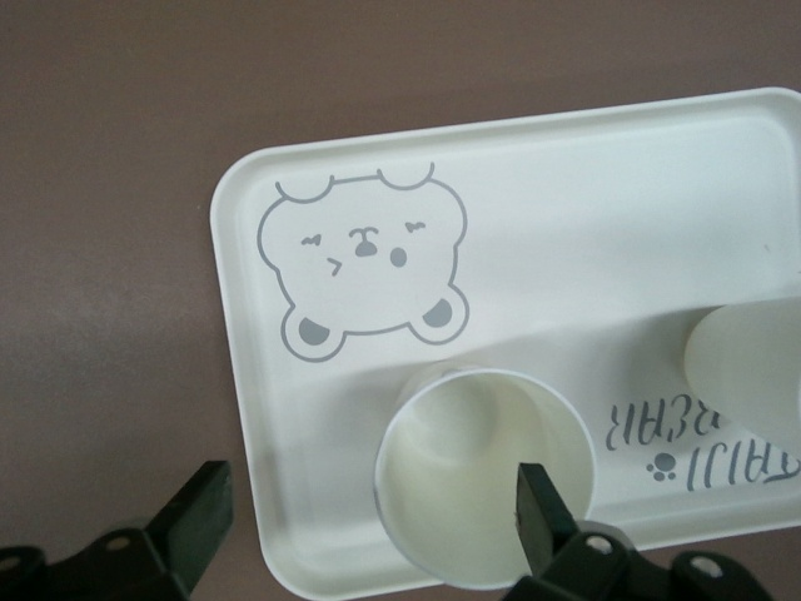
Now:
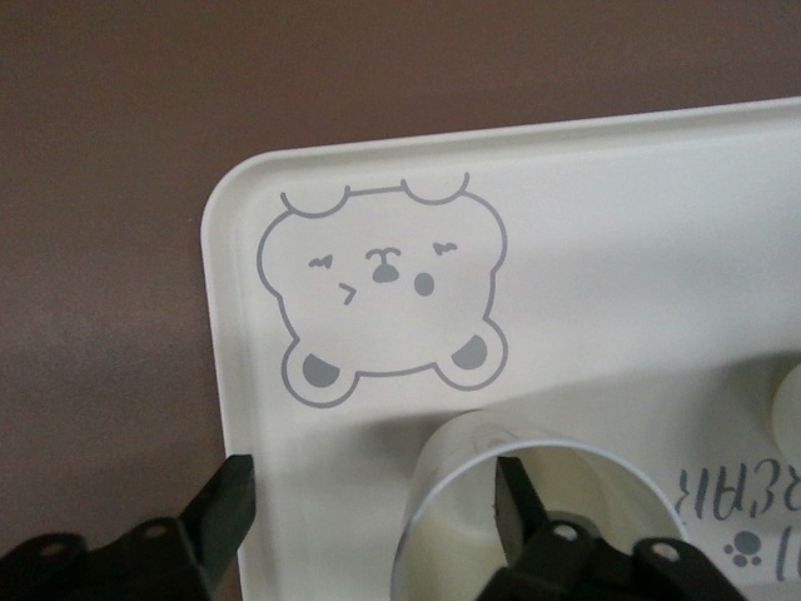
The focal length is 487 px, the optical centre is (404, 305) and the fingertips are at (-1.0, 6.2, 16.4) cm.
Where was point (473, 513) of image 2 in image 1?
[441, 444]
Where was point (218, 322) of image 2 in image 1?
[227, 292]
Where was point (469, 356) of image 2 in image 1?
[438, 316]
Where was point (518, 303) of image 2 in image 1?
[477, 272]
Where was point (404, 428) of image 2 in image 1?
[385, 377]
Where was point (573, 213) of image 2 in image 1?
[522, 195]
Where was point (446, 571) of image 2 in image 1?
[419, 490]
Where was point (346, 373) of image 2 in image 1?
[335, 333]
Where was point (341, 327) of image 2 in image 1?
[330, 295]
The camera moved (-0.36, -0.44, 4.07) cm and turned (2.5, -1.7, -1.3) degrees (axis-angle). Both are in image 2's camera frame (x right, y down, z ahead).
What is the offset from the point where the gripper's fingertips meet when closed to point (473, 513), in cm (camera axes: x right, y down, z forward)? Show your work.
Same point in image 1: (441, 444)
Lens distortion: small
With the camera's turn undone = (441, 444) rotated by (-2.5, 1.7, 1.3) degrees = (453, 469)
Parallax in y = 469 - 513 = -44 px
Pixels from centre = 469 - 305 = 164 px
Depth = (focal length · move down - pixels from centre · move ahead) / parallax = (487 · (-0.44) - 164 · 4.07) / (-44) = (-214.28 - 667.48) / (-44) = -881.76 / (-44) = 20.0 cm
Right of the camera = (x - centre x) · depth / focal length = (473 - 404) · 20.0 / 487 = 2.8 cm
Down from the camera = (y - centre y) · depth / focal length = (513 - 305) · 20.0 / 487 = 8.5 cm
From the fingertips = (right, down, depth) - fingertips = (2.8, 8.5, 20.0) - (-1.0, 6.2, 16.4) = (3.8, 2.3, 3.6) cm
Is that point where the fingertips would close? no
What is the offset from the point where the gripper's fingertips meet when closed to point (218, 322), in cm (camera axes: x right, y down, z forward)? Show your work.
Same point in image 1: (227, 292)
Lens distortion: small
With the camera's turn undone = (227, 292) rotated by (-2.5, 1.7, 1.3) degrees = (243, 309)
Parallax in x = 243 - 218 = 25 px
Pixels from centre = 243 - 404 = -161 px
Depth = (focal length · move right - pixels from centre · move ahead) / parallax = (487 · (-0.36) - (-161) · 4.07) / 25 = (-175.32 - (-655.27)) / 25 = 479.95 / 25 = 19.2 cm
Right of the camera = (x - centre x) · depth / focal length = (218 - 404) · 19.2 / 487 = -7.3 cm
Down from the camera = (y - centre y) · depth / focal length = (322 - 305) · 19.2 / 487 = 0.7 cm
From the fingertips = (right, down, depth) - fingertips = (-7.3, 0.7, 19.2) - (-1.0, 6.2, 16.4) = (-6.3, -5.5, 2.8) cm
Is that point where the fingertips would close? no
